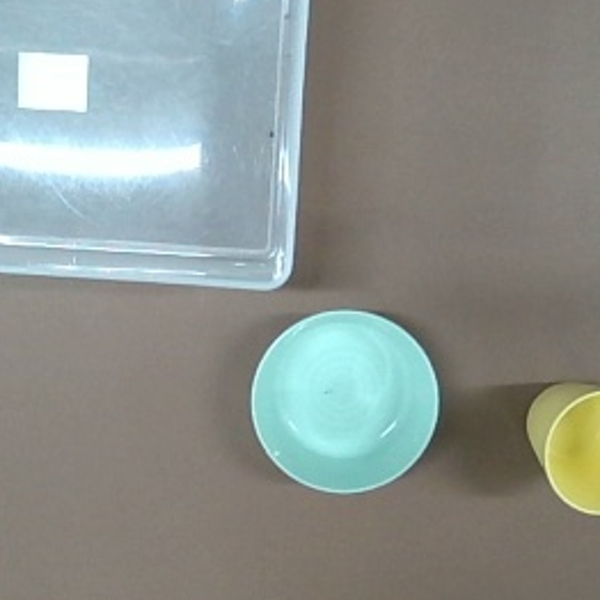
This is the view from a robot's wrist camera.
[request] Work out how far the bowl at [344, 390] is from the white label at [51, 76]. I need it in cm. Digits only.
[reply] 28.5
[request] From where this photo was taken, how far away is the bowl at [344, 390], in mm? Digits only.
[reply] 614
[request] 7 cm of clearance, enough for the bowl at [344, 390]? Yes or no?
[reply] no
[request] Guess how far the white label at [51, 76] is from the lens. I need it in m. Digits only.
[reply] 0.579
